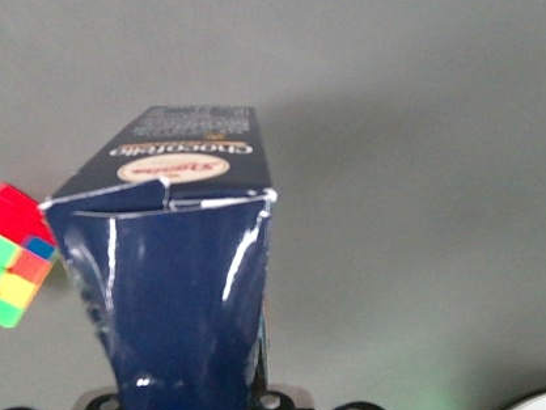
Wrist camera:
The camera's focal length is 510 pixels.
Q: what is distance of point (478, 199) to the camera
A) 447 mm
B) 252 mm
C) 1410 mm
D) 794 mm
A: A) 447 mm
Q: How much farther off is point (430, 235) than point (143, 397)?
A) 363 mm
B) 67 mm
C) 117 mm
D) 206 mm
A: A) 363 mm
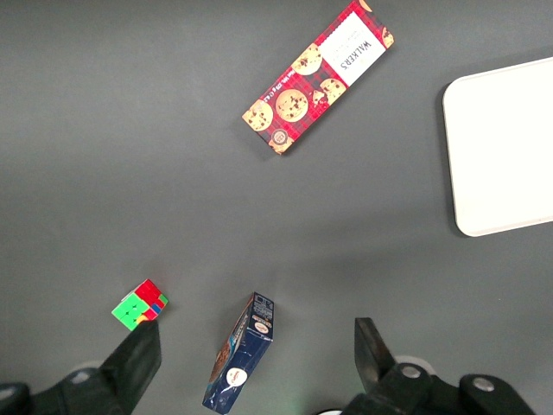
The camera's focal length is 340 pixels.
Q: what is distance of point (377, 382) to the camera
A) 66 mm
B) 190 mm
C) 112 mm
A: C) 112 mm
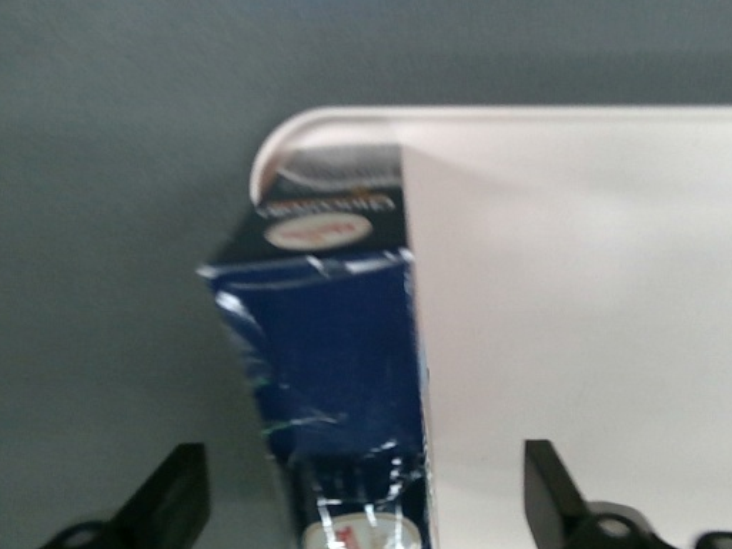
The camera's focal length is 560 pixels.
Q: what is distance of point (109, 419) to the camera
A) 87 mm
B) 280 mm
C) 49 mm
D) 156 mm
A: B) 280 mm
